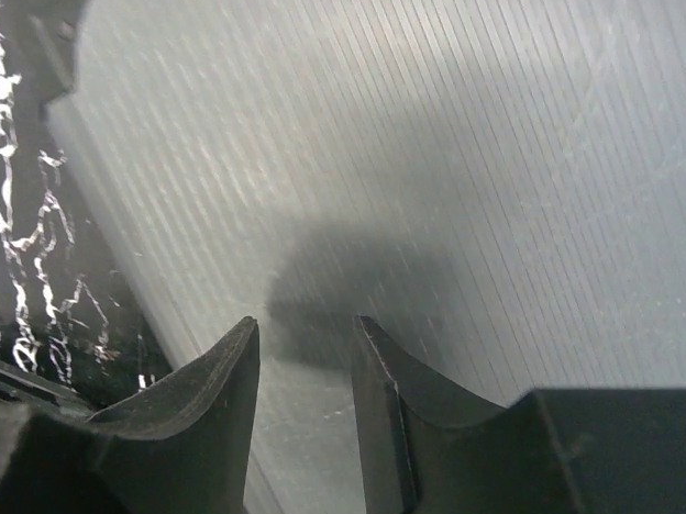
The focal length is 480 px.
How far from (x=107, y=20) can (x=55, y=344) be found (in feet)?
0.91

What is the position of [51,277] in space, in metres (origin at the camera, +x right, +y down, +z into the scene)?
(-0.237, 0.016, 0.369)

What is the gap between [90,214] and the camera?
0.34 m

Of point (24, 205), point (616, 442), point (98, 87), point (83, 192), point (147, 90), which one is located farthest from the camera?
point (24, 205)

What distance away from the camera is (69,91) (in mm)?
310

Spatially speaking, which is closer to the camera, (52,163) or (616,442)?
(616,442)

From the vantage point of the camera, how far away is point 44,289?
1.233 feet

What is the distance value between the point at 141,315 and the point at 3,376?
0.20m

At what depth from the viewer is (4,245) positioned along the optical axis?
376 mm

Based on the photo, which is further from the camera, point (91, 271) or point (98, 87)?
point (91, 271)

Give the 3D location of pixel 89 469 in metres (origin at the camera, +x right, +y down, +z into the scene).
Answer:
(-0.024, 0.020, 0.043)

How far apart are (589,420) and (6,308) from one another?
48.3 centimetres

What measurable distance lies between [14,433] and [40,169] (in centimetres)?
37.7

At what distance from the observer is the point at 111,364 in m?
0.38

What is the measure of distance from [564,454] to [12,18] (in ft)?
1.33

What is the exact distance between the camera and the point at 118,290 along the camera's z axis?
35.0 centimetres

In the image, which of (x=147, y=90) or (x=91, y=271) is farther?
(x=91, y=271)

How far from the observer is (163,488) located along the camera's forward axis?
5.6 cm

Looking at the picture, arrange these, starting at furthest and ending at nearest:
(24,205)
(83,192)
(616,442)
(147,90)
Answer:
(24,205)
(83,192)
(147,90)
(616,442)

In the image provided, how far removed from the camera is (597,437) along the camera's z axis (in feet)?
0.11

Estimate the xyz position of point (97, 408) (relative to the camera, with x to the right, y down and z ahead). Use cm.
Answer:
(-21.5, 13.2, 39.9)

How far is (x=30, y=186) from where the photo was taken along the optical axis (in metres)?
0.35

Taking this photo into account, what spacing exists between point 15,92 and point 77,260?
0.420ft
